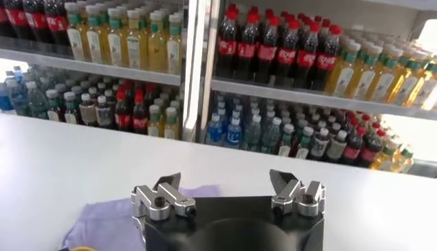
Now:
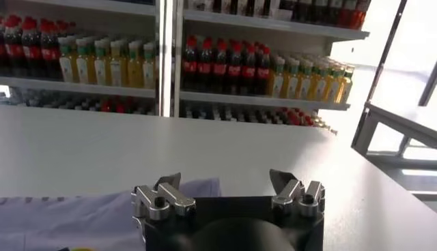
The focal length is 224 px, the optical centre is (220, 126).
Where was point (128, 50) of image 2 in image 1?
[149, 22]
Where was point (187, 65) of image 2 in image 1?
[224, 46]
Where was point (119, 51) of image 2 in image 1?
[138, 23]
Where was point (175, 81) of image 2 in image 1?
[206, 66]
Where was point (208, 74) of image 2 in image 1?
[251, 59]
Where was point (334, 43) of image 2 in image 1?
[427, 22]
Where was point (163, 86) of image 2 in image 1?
[191, 71]
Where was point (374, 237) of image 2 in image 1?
out of view
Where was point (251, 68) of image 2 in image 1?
[311, 54]
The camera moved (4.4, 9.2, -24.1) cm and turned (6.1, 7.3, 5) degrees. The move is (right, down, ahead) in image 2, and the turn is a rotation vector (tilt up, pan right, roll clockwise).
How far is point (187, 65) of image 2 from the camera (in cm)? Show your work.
In image 1: (224, 46)
Lens distortion: small
Without the rotation = (224, 46) rotated by (-6.1, -7.3, -5) degrees = (190, 73)
Shift in y = 73 - 65 = 8 px, too small to triangulate
Depth ≈ 104.0 cm
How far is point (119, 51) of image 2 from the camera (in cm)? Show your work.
In image 1: (138, 23)
Lens distortion: small
Without the rotation = (138, 23) rotated by (-6.1, -7.3, -5) degrees = (100, 54)
Shift in x = 100 - 119 = -19 px
Pixels from centre = 100 - 220 = -120 px
Depth = (focal length * move right - pixels from centre * move ahead) / shift = (224 * 4.4 - (-120) * (-24.1)) / (-19) = (985.6 - 2892) / (-19) = -1906.4 / (-19) = 100.3 cm
